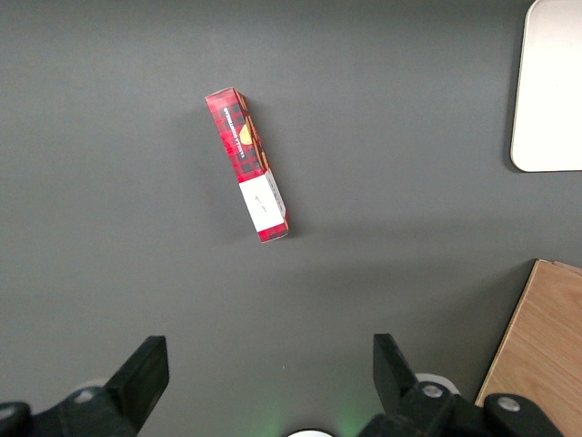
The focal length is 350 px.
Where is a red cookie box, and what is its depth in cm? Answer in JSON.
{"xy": [247, 164], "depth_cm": 49.6}
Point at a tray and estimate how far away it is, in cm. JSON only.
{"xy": [549, 86], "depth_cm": 56.0}
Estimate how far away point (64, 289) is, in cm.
62.5
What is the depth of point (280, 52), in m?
0.55
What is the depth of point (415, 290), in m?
0.64
